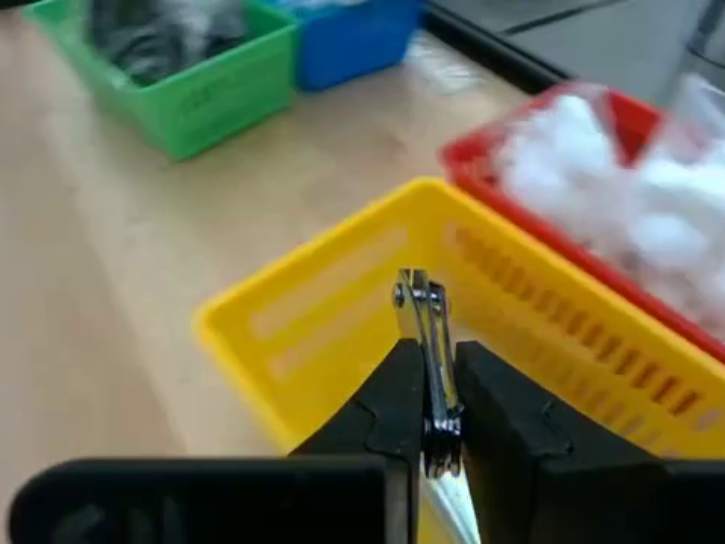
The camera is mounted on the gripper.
<question>What's the as-the-crow-flies distance from the small silver tube at [423, 340] to pixel [521, 463]? A rough figure will do.</question>
<answer>5 centimetres</answer>
<question>Nearer to camera: the small silver tube at [423, 340], or pixel [367, 200]?</question>
<answer>the small silver tube at [423, 340]</answer>
<question>Compared with pixel [29, 115], is pixel [509, 522] farther from the camera? (Y/N)</question>
<answer>N</answer>
<question>How far back from the lens is pixel [17, 179]? A rough figure will do.</question>
<answer>30 centimetres</answer>
